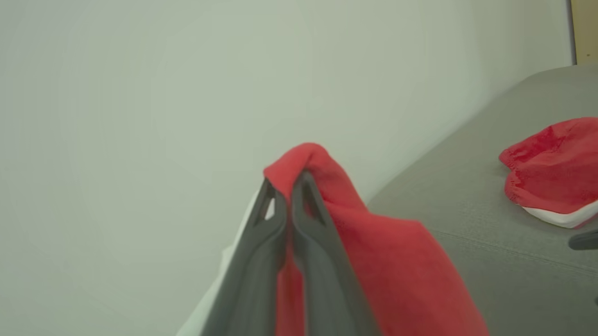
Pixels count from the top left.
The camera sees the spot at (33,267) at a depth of 419 millimeters.
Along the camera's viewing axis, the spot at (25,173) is 401 millimeters out.
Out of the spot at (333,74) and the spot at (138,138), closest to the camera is the spot at (138,138).
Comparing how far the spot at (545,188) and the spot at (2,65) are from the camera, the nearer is the spot at (2,65).
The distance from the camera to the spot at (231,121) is 565 millimeters.
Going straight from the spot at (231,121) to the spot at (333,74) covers 266 millimeters.
